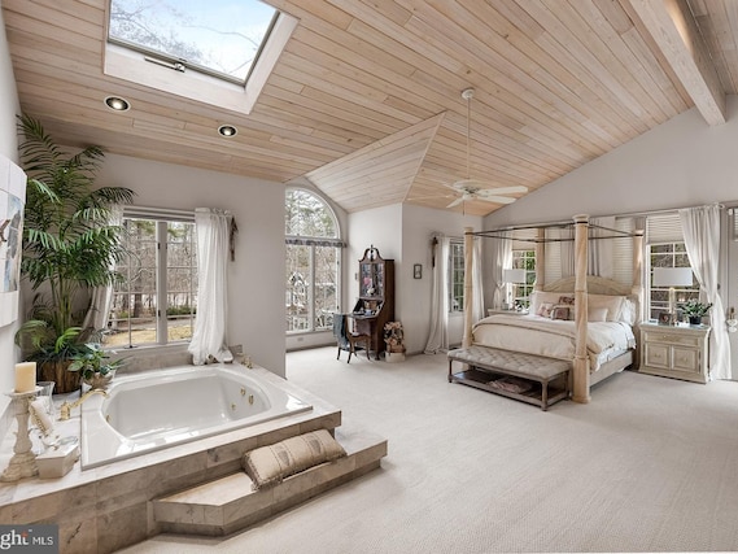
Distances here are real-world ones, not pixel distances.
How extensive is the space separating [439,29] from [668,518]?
360 cm

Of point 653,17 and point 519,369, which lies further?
point 519,369

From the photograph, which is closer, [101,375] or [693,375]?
[101,375]

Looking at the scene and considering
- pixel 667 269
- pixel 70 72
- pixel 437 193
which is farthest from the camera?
pixel 437 193

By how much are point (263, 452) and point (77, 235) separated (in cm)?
258

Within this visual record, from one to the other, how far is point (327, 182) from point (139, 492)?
5.33 m

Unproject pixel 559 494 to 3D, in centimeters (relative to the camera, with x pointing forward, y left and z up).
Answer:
(234, -123, -140)

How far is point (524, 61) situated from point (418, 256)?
3486 mm

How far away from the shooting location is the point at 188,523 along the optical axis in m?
2.08

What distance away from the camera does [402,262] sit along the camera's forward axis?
20.3ft

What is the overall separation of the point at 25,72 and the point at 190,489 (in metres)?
2.96

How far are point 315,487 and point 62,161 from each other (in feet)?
11.3

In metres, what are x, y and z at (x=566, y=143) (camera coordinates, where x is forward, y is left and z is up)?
(5.25, -2.84, 1.92)

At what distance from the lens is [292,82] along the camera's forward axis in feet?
10.2

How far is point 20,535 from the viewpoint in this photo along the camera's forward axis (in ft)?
5.91

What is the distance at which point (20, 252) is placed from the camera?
2.53 meters

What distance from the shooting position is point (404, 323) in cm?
628

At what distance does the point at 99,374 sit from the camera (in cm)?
331

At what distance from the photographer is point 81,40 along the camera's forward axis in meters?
2.45

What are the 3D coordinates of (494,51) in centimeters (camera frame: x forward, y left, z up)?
(321, -110, 196)

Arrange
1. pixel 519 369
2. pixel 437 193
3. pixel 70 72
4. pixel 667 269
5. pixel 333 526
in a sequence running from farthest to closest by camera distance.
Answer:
pixel 437 193 > pixel 667 269 > pixel 519 369 > pixel 70 72 > pixel 333 526

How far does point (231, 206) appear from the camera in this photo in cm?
444

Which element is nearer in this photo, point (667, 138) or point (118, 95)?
point (118, 95)
